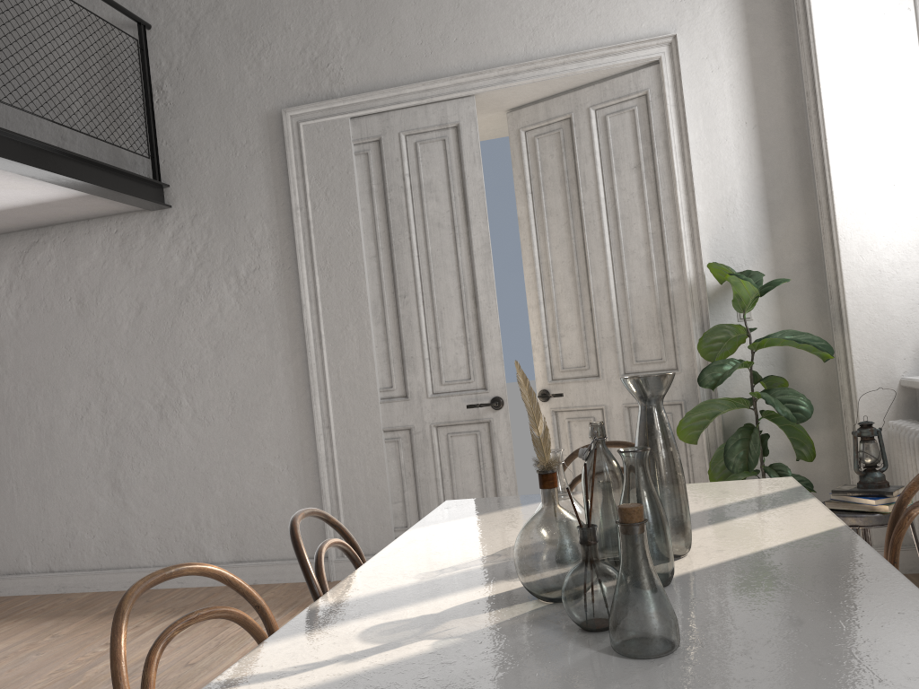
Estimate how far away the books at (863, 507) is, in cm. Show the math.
Edge pixels: (825, 505), (893, 507)
Physical size ≈ 26.0 cm
Apparent size = √((893 − 825)² + (507 − 505)²) = 68 px
Focal length ≈ 800 px
Depth = focal length × physical size ÷ apparent size = 800 × 26.0 ÷ 68 = 305.9 cm
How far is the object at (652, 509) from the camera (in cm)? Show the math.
Edge pixels: (627, 447), (663, 586)
Physical size ≈ 27.0 cm
Apparent size = √((663 − 627)² + (586 − 447)²) = 144 px
Depth = focal length × physical size ÷ apparent size = 800 × 27.0 ÷ 144 = 150.0 cm
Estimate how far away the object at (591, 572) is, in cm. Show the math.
Edge pixels: (597, 447), (567, 614)
Physical size ≈ 27.6 cm
Apparent size = √((597 − 567)² + (614 − 447)²) = 170 px
Depth = focal length × physical size ÷ apparent size = 800 × 27.6 ÷ 170 = 129.9 cm
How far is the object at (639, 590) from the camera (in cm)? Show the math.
Edge pixels: (640, 504), (639, 659)
Physical size ≈ 22.9 cm
Apparent size = √((640 − 639)² + (659 − 504)²) = 155 px
Depth = focal length × physical size ÷ apparent size = 800 × 22.9 ÷ 155 = 118.2 cm
